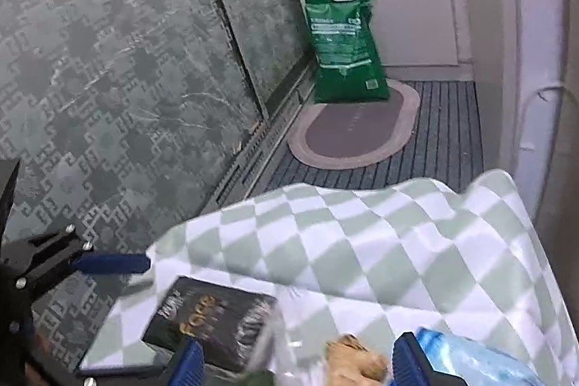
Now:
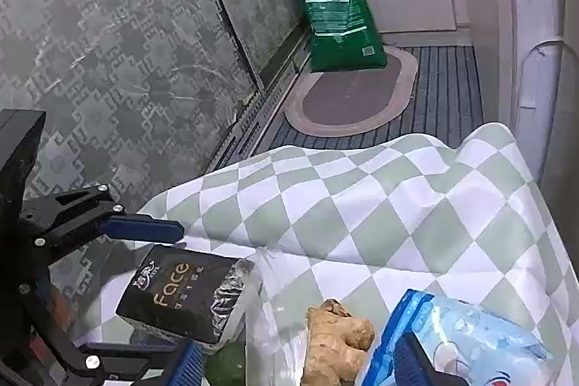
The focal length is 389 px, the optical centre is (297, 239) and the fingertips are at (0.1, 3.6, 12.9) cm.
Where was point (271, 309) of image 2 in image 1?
[290, 341]
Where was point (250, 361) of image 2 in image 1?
out of view
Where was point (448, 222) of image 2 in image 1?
[455, 266]
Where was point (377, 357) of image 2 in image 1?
out of view
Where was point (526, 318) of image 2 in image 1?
[523, 352]
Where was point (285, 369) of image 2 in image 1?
out of view
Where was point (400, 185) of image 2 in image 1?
[411, 230]
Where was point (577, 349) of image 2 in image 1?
[568, 381]
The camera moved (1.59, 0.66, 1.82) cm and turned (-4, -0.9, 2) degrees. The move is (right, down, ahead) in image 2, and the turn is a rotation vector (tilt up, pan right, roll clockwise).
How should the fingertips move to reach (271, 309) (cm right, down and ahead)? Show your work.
Match in image 1: (290, 341)
Lens distortion: small
Without the rotation = (290, 341) rotated by (4, 0.9, -2) degrees = (299, 313)
Shift in x = 299 - 271 = 28 px
Pixels from centre = 299 - 297 = 2 px
Depth = (focal length * move right - pixels from centre * move ahead) / shift = (389 * 1.59 - 2 * 1.82) / 28 = (618.51 - 3.64) / 28 = 614.87 / 28 = 22.0 cm
Right of the camera = (x - centre x) * depth / focal length = (271 - 297) * 22.0 / 389 = -1.5 cm
Down from the camera = (y - centre y) * depth / focal length = (309 - 239) * 22.0 / 389 = 4.0 cm
Offset = (right, down, depth) - fingertips = (-1.5, 4.0, 22.0) - (0.1, 3.6, 12.9) = (-1.6, 0.4, 9.1) cm
Between the fingers? no
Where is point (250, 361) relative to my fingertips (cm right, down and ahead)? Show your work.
Match in image 1: out of view, so can't triangulate
Estimated depth ≈ 17.6 cm
Right of the camera ≈ -2.2 cm
Down from the camera ≈ 5.7 cm
Offset = (right, down, depth) - fingertips = (-2.2, 5.7, 17.6) - (0.1, 3.6, 12.9) = (-2.3, 2.1, 4.7) cm
Between the fingers? no
